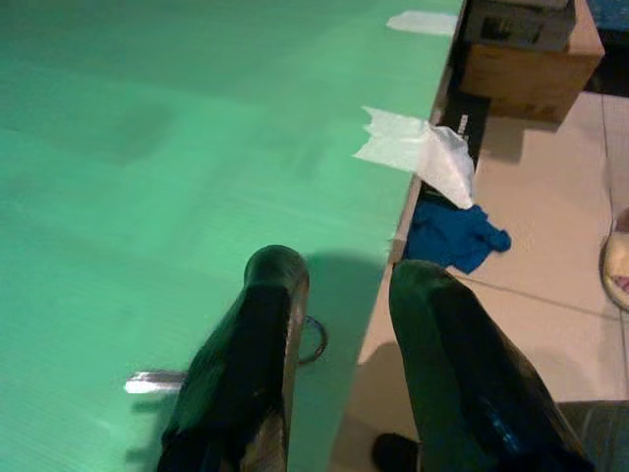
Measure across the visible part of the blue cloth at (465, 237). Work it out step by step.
Physical span: about 22.4 cm
Edge pixels: (412, 224), (507, 248)
Apparent span = sqrt((507 - 412)^2 + (248 - 224)^2) = 98 px
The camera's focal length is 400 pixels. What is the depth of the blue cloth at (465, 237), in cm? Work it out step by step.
Depth = focal length * physical span / apparent span = 400 * 22.4 / 98 = 91.4 cm
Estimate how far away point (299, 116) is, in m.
0.258
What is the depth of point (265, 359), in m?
0.062
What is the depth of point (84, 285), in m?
0.196
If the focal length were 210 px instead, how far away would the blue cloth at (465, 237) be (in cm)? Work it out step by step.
Depth = focal length * physical span / apparent span = 210 * 22.4 / 98 = 48.0 cm
